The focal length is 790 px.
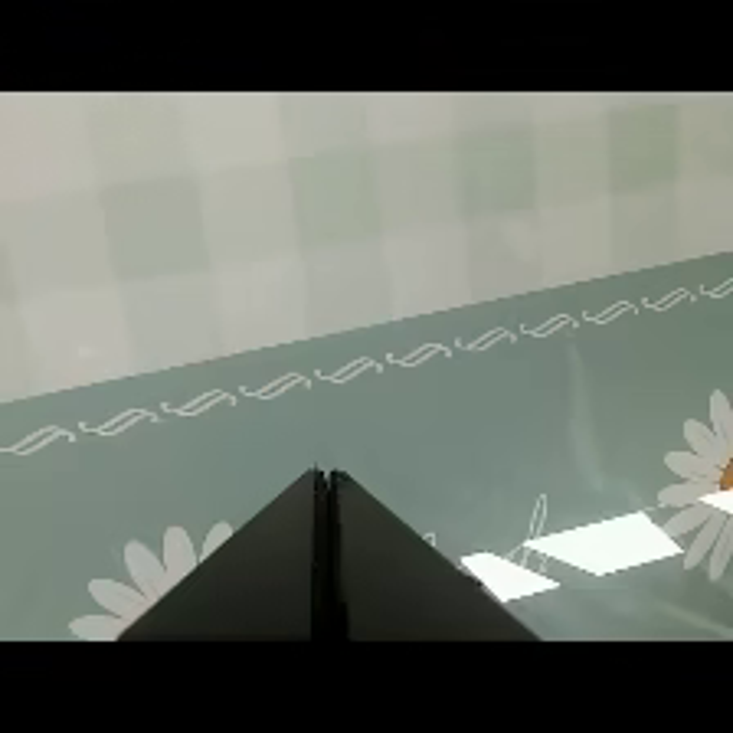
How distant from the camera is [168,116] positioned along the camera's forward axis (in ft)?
1.038

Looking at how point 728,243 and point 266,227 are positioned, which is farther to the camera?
point 728,243

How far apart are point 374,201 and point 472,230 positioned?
0.051 metres

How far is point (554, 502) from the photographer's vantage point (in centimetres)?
41.5

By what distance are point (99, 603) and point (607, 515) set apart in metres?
0.265

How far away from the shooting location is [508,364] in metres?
0.389

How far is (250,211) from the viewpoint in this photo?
1.098 ft

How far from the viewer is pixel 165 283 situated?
1.086 feet

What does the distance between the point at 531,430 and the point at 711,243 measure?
136 millimetres

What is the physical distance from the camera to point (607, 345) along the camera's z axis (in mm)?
403

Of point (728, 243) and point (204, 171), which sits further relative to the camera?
point (728, 243)

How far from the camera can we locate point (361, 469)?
37.7 centimetres

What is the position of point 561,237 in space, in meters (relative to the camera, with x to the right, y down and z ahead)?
(0.107, -0.069, 0.381)

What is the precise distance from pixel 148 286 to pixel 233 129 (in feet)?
0.243

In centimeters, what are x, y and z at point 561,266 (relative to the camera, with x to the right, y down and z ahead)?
(10.8, -5.5, 38.5)

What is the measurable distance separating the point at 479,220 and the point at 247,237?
0.110 meters

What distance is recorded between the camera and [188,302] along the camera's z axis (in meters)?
0.336

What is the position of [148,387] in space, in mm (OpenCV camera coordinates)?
(-83, 4, 339)

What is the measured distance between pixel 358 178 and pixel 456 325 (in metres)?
0.084

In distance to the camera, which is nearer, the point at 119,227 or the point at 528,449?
the point at 119,227

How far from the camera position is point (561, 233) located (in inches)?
14.98
